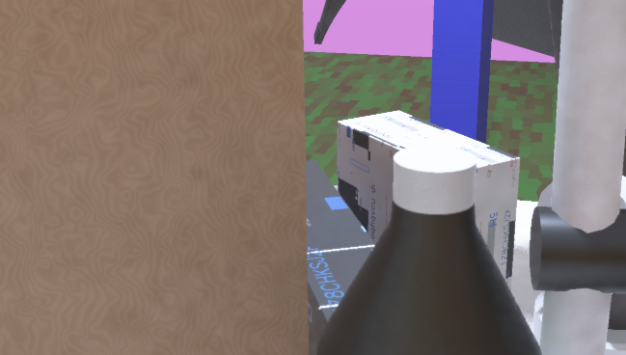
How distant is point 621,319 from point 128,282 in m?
0.483

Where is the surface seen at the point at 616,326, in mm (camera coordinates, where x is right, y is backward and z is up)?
(261, -732, -128)

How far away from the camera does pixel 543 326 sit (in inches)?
23.03

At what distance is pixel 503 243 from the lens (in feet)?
2.138

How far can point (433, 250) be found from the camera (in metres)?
0.305

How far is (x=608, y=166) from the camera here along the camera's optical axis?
0.533 meters

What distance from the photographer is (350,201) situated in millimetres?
735

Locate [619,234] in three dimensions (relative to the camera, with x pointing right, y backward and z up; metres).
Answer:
(0.194, -0.539, -0.036)

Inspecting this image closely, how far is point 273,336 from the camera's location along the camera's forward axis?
0.436 meters

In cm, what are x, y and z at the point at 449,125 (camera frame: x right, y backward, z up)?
(32.3, -202.0, 12.2)

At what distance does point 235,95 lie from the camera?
1.278ft

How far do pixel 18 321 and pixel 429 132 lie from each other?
1.281 ft

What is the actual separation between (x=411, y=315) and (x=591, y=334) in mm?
305

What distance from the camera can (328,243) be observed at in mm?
522

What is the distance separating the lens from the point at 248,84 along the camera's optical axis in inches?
15.32

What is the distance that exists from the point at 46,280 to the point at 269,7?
159 millimetres
